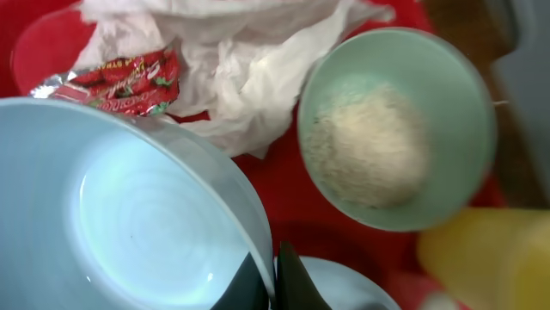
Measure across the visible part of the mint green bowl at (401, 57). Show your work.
Physical size ≈ 12.3 cm
Edge pixels: (397, 28), (397, 230)
Size in pixels = 230 - 28 = 202 px
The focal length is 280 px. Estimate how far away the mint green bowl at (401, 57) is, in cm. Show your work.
Depth = focal length · physical size / size in pixels = 280 · 12.3 / 202 = 17.0 cm
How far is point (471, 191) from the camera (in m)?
0.18
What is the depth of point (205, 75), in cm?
18.3
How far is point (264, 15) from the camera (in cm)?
18.2
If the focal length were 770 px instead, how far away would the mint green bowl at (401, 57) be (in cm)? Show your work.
Depth = focal length · physical size / size in pixels = 770 · 12.3 / 202 = 46.9 cm
